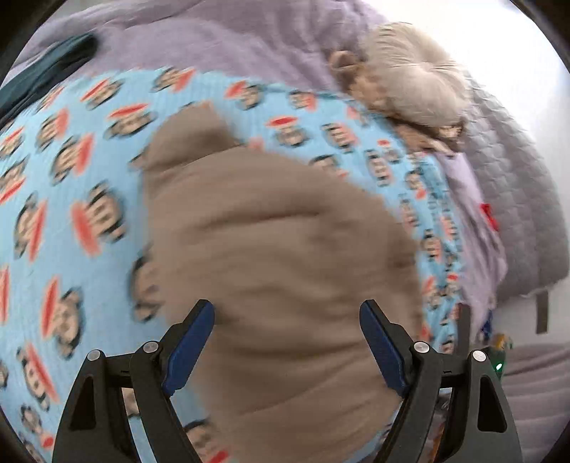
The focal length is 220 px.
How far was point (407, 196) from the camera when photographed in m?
0.453

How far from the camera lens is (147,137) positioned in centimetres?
22.9

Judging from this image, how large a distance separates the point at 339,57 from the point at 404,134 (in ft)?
1.114

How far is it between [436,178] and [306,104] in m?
0.426

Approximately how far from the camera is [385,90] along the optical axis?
1.545 feet

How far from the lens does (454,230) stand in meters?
0.485

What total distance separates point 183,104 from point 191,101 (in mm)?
18

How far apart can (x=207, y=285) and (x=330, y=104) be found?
0.484m

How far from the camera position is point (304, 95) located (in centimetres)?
41.9

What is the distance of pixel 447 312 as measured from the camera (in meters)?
0.400

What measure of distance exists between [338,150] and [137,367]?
439mm

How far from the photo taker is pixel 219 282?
172mm

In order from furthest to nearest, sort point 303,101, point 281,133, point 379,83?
point 379,83 → point 303,101 → point 281,133

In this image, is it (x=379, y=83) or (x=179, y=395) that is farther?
(x=379, y=83)

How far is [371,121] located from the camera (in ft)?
1.564

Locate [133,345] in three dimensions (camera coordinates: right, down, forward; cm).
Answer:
(-15.3, 10.3, 16.2)

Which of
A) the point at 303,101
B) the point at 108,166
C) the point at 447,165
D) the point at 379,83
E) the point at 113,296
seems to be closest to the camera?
the point at 113,296

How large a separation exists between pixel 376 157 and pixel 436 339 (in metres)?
0.435

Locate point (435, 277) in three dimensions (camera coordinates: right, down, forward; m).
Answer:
(0.343, 0.081, 0.413)

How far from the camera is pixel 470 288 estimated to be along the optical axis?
0.450 m

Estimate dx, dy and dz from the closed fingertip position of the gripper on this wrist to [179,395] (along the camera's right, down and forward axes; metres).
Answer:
(-0.111, 0.125, 0.036)

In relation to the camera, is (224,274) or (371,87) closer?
(224,274)

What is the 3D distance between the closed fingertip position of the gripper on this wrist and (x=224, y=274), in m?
0.068

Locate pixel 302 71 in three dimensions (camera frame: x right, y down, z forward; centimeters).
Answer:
(4.5, -46.5, 45.9)

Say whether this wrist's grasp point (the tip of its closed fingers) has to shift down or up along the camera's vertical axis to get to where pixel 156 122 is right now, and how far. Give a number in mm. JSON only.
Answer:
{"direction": "up", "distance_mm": 210}

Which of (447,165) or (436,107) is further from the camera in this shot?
(447,165)

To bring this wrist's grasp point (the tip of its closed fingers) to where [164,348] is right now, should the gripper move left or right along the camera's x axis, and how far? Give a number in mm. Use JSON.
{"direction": "left", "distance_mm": 49}
